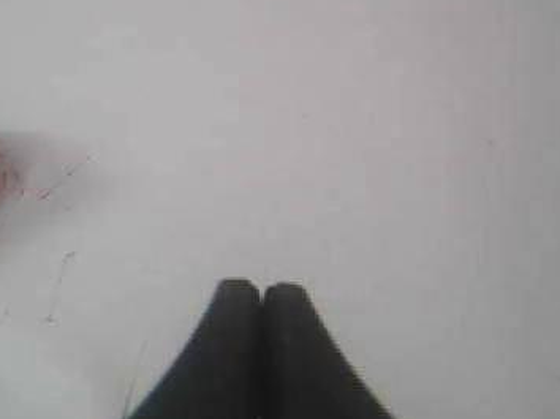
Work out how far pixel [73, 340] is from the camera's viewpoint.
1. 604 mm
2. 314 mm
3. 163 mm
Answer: 2. 314 mm
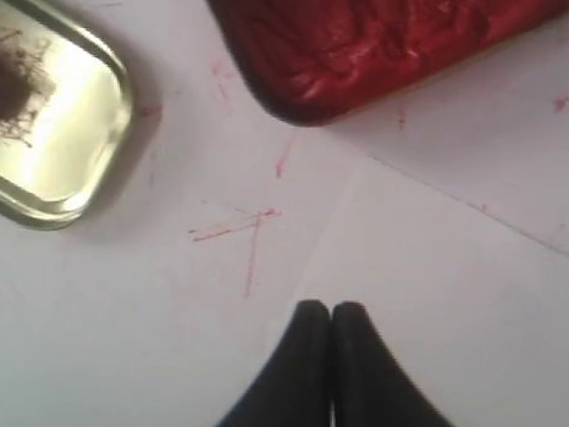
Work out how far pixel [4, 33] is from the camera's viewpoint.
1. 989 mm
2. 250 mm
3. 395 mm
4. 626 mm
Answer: 2. 250 mm
